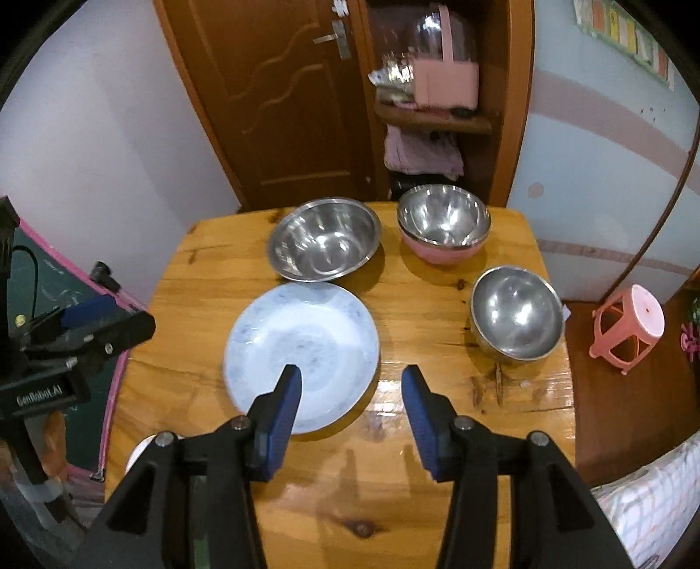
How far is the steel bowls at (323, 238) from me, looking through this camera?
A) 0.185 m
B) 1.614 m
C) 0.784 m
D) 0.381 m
D) 0.381 m
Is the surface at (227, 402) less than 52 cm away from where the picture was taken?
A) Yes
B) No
A) Yes
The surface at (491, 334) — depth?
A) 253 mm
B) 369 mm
A) 253 mm
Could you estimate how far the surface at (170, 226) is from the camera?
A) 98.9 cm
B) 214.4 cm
A) 98.9 cm
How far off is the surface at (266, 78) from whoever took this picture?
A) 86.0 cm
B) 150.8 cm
A) 86.0 cm
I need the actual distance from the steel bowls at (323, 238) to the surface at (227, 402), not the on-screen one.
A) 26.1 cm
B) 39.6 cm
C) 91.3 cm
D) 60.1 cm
A) 26.1 cm
